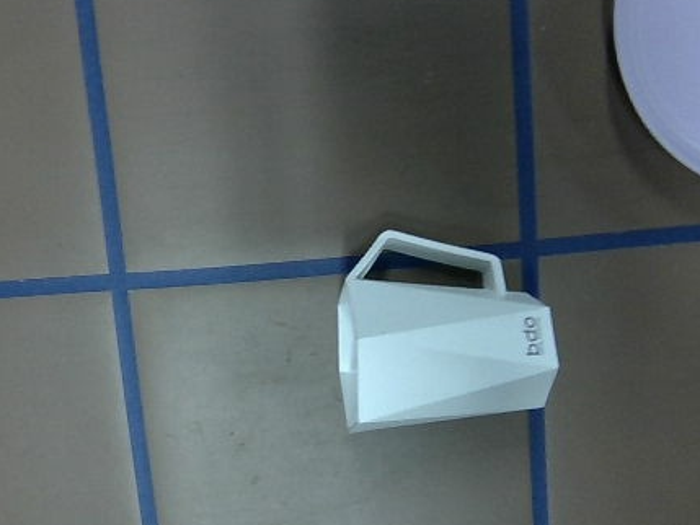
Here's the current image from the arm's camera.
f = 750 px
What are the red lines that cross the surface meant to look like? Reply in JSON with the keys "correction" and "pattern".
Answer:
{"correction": "The lines are blue, not red.", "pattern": "grid"}
please estimate depth for the spot at pixel (136,502)
[inches]
Answer:
17.7 inches.
What's the distance to the thin handle seen at (439,242) from the camera position, in inches?
Answer:
16.8 inches.
Are the camera and the spot at pixel (214,36) separated by more than 11 inches? Return a boolean.
Answer:
True
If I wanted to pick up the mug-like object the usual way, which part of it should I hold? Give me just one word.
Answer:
Handle
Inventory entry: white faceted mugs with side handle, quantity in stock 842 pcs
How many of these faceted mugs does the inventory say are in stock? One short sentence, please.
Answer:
The inventory lists 842 pcs in stock.
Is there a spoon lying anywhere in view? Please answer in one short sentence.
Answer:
No, there is no spoon in view.
